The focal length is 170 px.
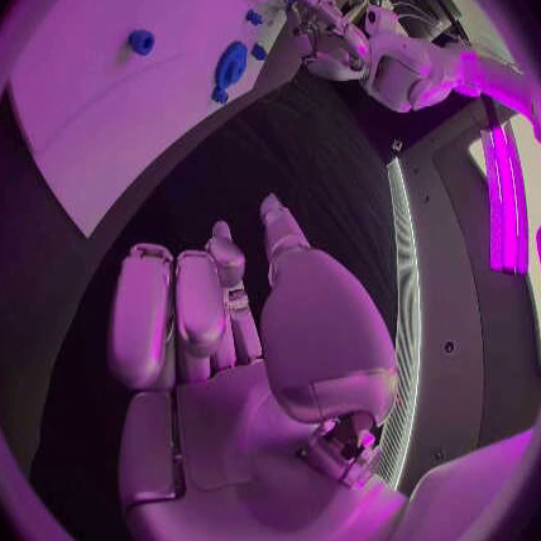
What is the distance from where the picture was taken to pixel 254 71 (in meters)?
0.252

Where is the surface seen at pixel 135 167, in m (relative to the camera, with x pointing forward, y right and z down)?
(0.153, -0.163, -0.099)

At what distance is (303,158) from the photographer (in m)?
0.999

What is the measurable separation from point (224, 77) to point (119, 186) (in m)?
0.179

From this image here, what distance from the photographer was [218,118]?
29.7 centimetres

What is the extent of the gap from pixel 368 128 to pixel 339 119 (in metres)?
0.972

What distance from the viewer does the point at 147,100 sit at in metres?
0.102

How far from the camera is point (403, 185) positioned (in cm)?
182.0

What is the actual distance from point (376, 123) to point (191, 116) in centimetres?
300.6

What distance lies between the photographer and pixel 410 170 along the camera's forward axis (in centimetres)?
183.1

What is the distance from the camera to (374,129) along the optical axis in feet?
6.691

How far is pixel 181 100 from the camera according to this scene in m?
0.148

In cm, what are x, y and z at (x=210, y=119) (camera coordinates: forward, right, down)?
(27.3, -11.7, -23.9)

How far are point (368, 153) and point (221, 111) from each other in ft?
7.526

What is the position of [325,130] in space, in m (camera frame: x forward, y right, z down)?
(1.284, 0.501, -0.994)

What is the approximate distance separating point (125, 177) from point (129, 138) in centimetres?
4.7

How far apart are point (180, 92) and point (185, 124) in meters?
0.060

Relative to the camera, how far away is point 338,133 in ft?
4.671
